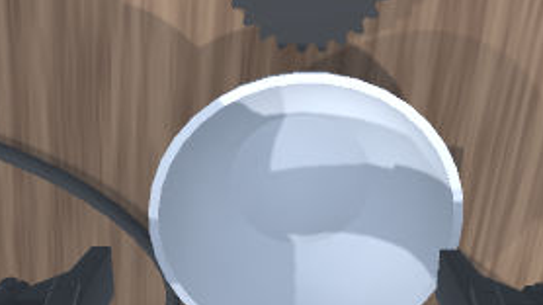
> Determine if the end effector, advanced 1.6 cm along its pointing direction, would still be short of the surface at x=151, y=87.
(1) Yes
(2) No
1
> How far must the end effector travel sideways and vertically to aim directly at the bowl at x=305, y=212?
Right by 1.2 cm, then up by 0.3 cm
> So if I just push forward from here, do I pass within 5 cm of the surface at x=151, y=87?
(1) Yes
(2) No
2
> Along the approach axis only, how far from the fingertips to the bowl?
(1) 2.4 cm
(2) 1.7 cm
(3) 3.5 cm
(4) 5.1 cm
3
